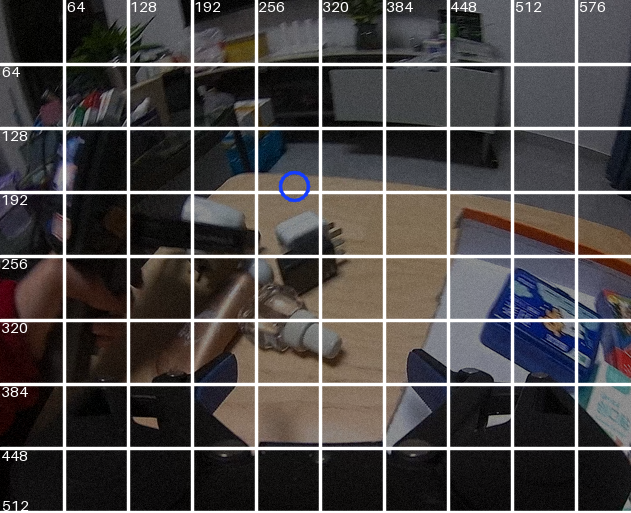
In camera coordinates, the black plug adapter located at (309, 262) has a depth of 9.8 inches.
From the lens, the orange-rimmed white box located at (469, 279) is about 9.7 inches away.
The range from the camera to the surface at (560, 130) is 45.7 inches.
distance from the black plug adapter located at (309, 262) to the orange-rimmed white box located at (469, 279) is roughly 5.3 inches
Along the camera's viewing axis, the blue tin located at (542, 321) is 6.6 inches out.
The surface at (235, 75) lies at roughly 49.8 inches from the camera.
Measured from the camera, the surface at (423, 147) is 50.9 inches away.
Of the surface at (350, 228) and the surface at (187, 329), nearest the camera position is the surface at (187, 329).
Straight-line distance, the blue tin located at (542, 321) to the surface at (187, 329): 10.0 inches.
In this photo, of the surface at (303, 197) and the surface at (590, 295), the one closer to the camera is the surface at (590, 295).
